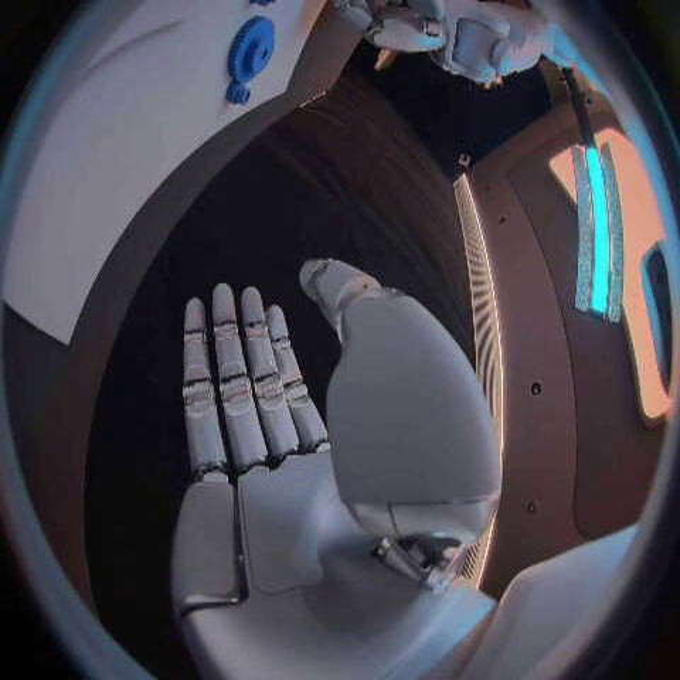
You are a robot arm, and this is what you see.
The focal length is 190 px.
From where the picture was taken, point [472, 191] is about 1.825 metres away.
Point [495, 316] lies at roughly 1.354 metres from the camera.
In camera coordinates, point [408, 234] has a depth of 1.060 metres.
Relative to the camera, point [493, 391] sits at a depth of 1.194 metres.
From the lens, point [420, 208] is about 1.226 metres away.
